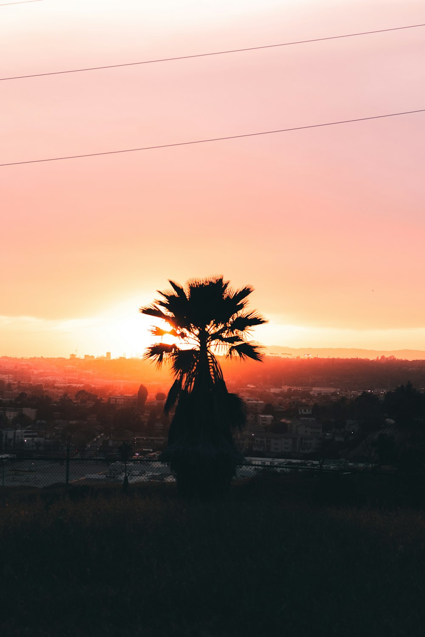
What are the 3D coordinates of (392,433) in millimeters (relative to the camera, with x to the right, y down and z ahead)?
(14415, 9241, 46219)

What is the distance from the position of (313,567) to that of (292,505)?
4911mm

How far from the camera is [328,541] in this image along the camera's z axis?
9.46 m

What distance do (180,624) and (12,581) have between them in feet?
8.90

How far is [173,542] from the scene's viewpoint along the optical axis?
961 centimetres

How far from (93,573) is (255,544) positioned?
263 cm

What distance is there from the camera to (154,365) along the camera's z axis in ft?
56.7

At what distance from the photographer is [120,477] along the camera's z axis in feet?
71.6

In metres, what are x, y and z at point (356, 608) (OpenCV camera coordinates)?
(1.75, 3.52, 7.01)

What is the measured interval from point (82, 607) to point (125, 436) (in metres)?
56.2

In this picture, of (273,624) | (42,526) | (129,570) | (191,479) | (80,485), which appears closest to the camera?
(273,624)

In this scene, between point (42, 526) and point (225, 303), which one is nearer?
point (42, 526)

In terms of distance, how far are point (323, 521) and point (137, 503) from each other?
13.7 feet

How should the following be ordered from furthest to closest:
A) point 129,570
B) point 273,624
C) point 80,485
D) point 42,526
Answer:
point 80,485
point 42,526
point 129,570
point 273,624

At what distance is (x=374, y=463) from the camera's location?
109 ft

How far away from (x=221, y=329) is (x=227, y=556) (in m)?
9.10

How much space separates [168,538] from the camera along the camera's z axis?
9.95 meters

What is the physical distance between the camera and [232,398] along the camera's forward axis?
17156mm

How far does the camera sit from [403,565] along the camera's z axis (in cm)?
851

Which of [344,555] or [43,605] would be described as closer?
[43,605]

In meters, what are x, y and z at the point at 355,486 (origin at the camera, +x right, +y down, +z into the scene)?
(4.45, 5.20, 17.89)

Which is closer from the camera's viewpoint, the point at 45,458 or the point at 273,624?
the point at 273,624

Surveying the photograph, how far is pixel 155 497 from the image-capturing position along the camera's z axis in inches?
568
